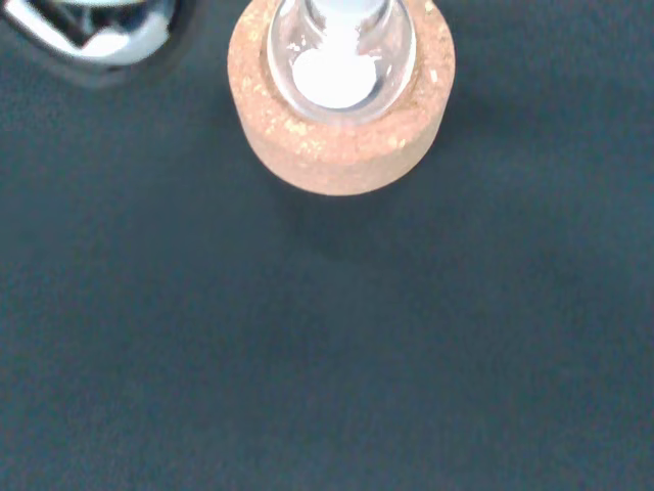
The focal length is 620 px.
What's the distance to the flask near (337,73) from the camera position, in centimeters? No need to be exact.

20 cm

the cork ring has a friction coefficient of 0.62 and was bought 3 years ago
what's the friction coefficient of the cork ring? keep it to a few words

0.62

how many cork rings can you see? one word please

one

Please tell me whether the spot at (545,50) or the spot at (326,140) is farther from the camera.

the spot at (545,50)

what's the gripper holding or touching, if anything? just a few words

nothing that can be seen

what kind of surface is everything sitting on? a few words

a plain dark surface

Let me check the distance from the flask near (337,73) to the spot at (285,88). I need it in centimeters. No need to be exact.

2 cm

